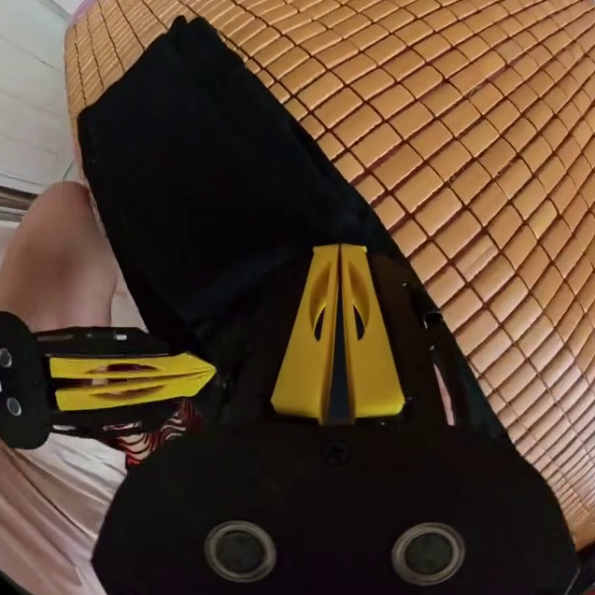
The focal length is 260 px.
Input: farther from camera: the spot at pixel (x=258, y=388) than the spot at pixel (x=346, y=187)? Yes or no?
Output: no
Input: How far away does the spot at pixel (x=528, y=172) sit from the point where this was shot? Reply in plain English.
Output: The depth at the spot at pixel (x=528, y=172) is 15.0 centimetres.
Input: How far does the camera sit from the spot at pixel (x=347, y=193)? Reply in plain English.
Output: In camera coordinates, the spot at pixel (x=347, y=193) has a depth of 18.1 centimetres.
Input: Which of the spot at pixel (x=135, y=84) and the spot at pixel (x=535, y=120) is the camera farther from? Reply in plain English.
Output: Between the spot at pixel (x=535, y=120) and the spot at pixel (x=135, y=84), the one that lies farther from the camera is the spot at pixel (x=135, y=84).
